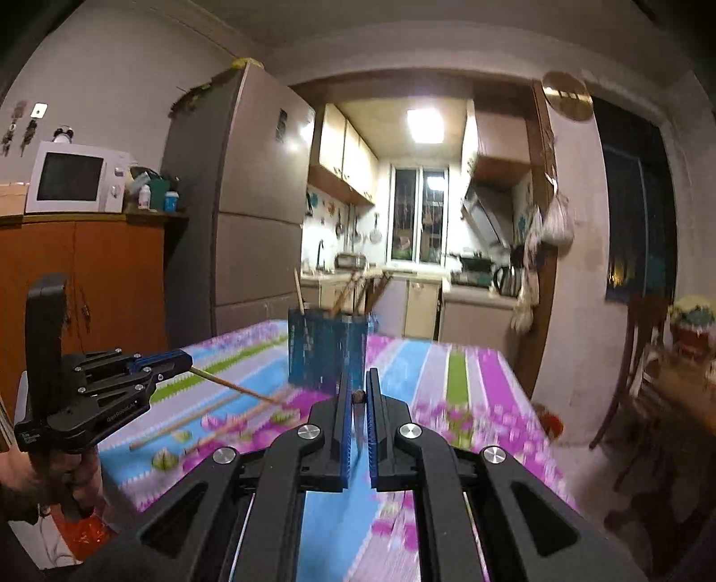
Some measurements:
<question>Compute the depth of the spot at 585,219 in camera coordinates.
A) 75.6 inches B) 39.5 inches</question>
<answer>B</answer>
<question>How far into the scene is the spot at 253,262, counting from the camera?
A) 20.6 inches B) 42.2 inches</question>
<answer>B</answer>
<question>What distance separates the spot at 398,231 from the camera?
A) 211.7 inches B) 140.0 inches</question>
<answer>B</answer>
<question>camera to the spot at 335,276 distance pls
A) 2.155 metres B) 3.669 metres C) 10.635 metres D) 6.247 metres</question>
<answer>A</answer>
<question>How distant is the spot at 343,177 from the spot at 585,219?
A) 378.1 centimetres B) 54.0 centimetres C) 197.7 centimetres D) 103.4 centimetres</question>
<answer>C</answer>
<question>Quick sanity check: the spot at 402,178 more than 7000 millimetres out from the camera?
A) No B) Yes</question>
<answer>A</answer>
